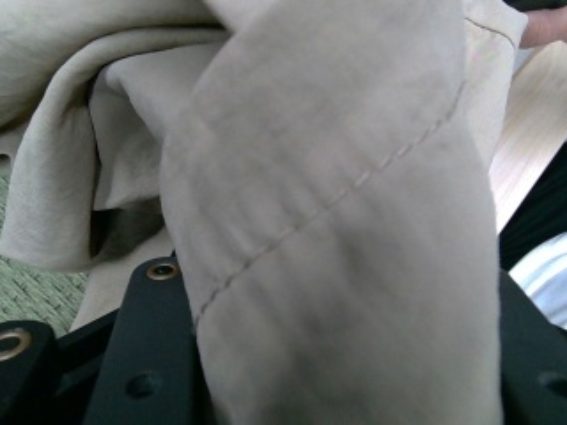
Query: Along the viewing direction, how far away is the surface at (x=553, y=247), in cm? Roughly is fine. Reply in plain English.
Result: The depth of the surface at (x=553, y=247) is 37 centimeters.
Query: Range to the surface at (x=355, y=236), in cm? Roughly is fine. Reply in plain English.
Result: Seen from the camera, the surface at (x=355, y=236) lies at a depth of 6 centimeters.
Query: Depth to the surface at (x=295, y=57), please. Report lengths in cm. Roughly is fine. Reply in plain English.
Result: The surface at (x=295, y=57) sits 6 centimeters from the camera.
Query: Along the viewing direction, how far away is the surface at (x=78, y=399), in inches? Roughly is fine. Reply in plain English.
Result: Measured from the camera, the surface at (x=78, y=399) is 3 inches away.
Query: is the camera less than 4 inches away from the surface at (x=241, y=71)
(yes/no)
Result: yes
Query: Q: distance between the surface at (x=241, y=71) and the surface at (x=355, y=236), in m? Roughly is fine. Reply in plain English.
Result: In the real scene, the surface at (x=241, y=71) and the surface at (x=355, y=236) are separated by 0.03 meters, point to point.
